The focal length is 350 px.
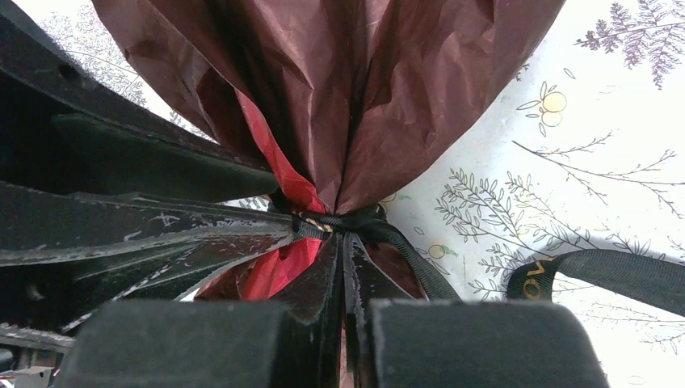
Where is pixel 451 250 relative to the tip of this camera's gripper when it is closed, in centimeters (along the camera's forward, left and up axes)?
(3.9, -5.8, -1.0)

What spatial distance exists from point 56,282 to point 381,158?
0.12 m

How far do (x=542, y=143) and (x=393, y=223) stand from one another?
85mm

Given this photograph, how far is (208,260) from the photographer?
0.13 m

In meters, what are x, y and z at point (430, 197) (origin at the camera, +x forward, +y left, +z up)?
(0.190, -0.046, 0.000)

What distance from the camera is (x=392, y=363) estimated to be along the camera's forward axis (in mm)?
31

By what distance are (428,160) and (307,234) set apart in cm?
5.8

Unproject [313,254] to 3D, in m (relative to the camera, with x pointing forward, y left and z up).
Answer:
(0.152, 0.014, -0.024)

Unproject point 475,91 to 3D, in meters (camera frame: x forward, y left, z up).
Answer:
(0.128, -0.048, 0.039)

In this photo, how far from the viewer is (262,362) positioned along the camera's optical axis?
0.03m

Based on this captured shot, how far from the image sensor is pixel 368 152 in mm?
140

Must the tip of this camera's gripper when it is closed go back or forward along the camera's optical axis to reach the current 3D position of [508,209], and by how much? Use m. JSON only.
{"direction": "forward", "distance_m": 0.028}

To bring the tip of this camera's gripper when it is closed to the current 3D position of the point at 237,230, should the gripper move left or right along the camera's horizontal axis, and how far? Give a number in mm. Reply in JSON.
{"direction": "left", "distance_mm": 37}

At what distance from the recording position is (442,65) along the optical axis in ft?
0.42

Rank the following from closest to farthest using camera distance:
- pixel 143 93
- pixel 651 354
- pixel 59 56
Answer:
pixel 59 56 → pixel 651 354 → pixel 143 93

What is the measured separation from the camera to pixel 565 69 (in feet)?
0.54

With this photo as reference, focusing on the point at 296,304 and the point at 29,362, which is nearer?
the point at 296,304

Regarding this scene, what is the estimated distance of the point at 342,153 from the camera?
0.461 ft

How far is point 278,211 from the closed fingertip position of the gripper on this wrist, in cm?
3.3

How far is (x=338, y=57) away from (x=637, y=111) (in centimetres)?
13.7

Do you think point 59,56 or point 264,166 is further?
point 264,166

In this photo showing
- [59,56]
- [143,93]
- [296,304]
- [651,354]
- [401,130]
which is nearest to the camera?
[296,304]

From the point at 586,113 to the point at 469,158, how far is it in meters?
0.06

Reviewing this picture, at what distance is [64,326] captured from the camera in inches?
4.14

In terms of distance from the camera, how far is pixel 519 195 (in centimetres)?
17.4

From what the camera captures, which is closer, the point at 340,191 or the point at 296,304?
the point at 296,304

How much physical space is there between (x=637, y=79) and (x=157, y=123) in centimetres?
20.0
